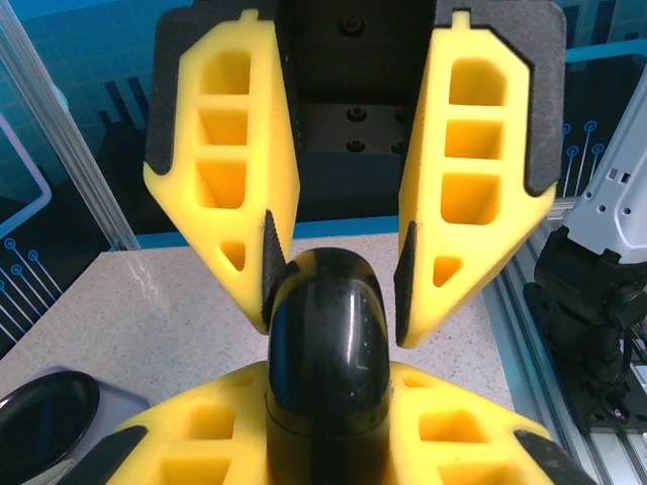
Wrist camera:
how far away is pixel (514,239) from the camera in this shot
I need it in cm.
7.1

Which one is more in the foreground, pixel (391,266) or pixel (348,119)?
pixel (348,119)

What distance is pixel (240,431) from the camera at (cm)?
6.1

